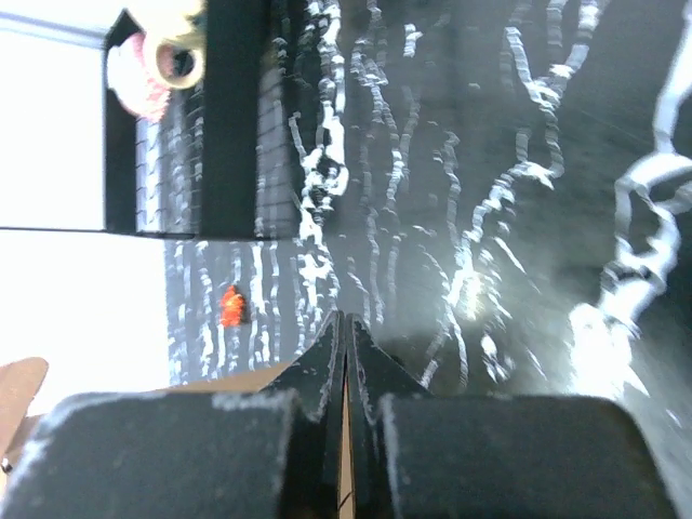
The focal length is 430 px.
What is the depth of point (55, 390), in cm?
69.2
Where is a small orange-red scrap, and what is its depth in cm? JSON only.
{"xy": [231, 302], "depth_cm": 45.0}
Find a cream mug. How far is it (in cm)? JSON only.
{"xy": [169, 26], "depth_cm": 34.0}
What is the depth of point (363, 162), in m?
0.26
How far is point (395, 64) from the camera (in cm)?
23.5
